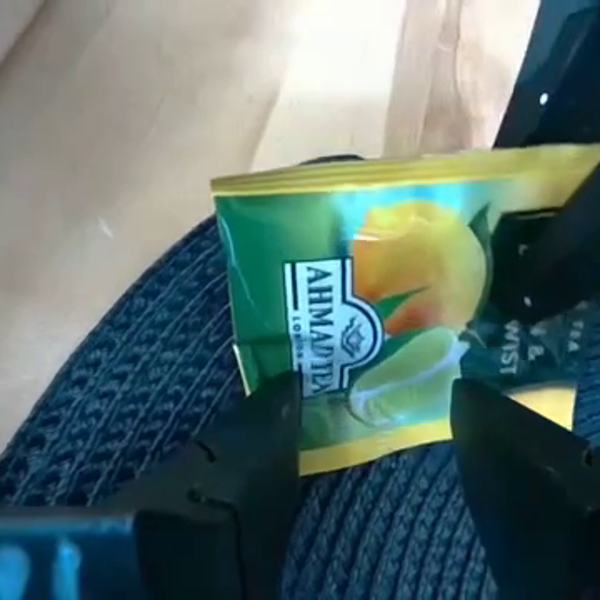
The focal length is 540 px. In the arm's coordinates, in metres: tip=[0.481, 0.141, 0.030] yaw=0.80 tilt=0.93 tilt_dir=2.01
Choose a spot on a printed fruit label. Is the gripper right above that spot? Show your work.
Printed fruit label: pixel (370, 300)
Spot straight below the gripper: (381, 399)
Gap right in the image ≈ -0.010 m
Gap up in the image ≈ 0.013 m
Image right, in the arm's axes = (cos(yaw), sin(yaw)) = (cos(0.80), sin(0.80)) = (0.697, 0.717)
Image up, in the arm's axes = (-sin(yaw), cos(yaw)) = (-0.717, 0.697)
Move = gap right × image right + gap up × image up = -0.010 × (0.697, 0.717) + 0.013 × (-0.717, 0.697) = (-0.016, 0.002) m
Goal = tip + move = (0.481, 0.141) + (-0.016, 0.002) = (0.465, 0.143) m
Distance to move = √((-0.016)² + 0.002²) = 0.016 m
Lined up (within 0.02 m)? 0.016 < 0.02, so yes
